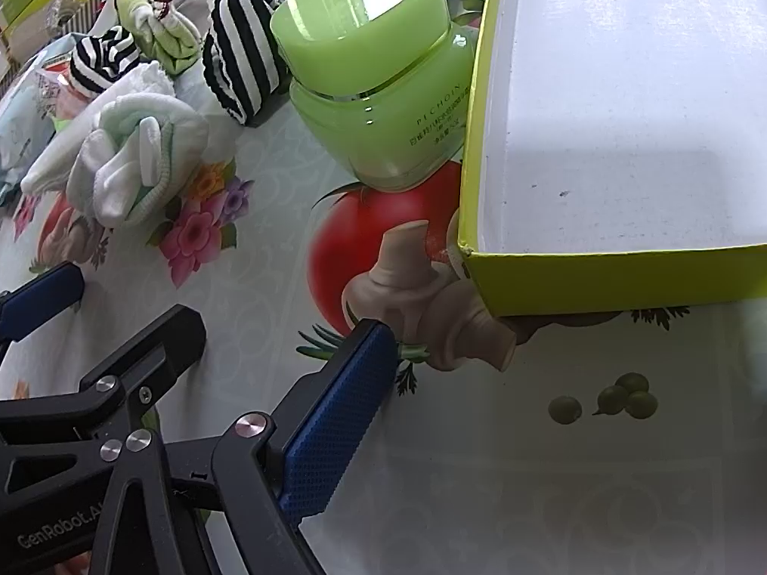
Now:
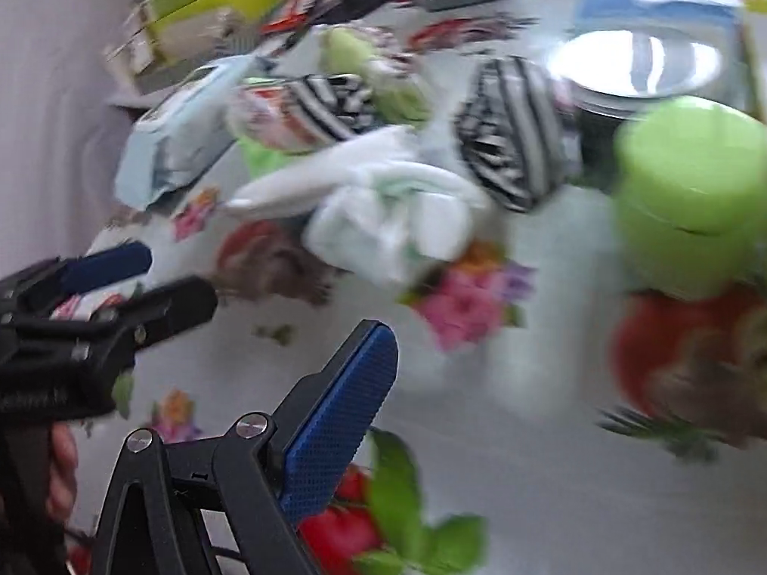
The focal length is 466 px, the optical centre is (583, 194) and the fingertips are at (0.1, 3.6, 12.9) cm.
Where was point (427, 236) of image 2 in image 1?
[141, 166]
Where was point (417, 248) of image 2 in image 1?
[141, 179]
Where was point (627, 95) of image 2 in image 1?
out of view
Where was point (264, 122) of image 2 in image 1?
[56, 95]
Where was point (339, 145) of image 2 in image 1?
[98, 97]
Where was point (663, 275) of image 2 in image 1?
[343, 160]
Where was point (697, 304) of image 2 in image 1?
[403, 192]
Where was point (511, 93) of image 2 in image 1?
[224, 0]
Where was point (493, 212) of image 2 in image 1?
[227, 131]
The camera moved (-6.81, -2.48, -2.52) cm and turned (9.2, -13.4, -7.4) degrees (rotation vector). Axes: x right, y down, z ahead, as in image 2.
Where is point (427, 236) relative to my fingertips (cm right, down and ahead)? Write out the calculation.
Same point in image 1: (141, 166)
Lens distortion: too large to triangulate
Depth ≈ 17.0 cm
Right of the camera ≈ -5.9 cm
Down from the camera ≈ 1.6 cm
From the fingertips = (right, down, depth) − fingertips = (-5.9, 1.6, 17.0) − (0.1, 3.6, 12.9) = (-6.0, -2.0, 4.1) cm
If I closed now, would that point be between the fingertips? no
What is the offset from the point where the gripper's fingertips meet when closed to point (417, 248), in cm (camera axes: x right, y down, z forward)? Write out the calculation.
Same point in image 1: (141, 179)
Lens distortion: too large to triangulate
Depth ≈ 17.2 cm
Right of the camera ≈ -6.4 cm
Down from the camera ≈ 2.1 cm
From the fingertips = (right, down, depth) − fingertips = (-6.4, 2.1, 17.2) − (0.1, 3.6, 12.9) = (-6.5, -1.5, 4.3) cm
If I closed now, would that point be between the fingertips? no
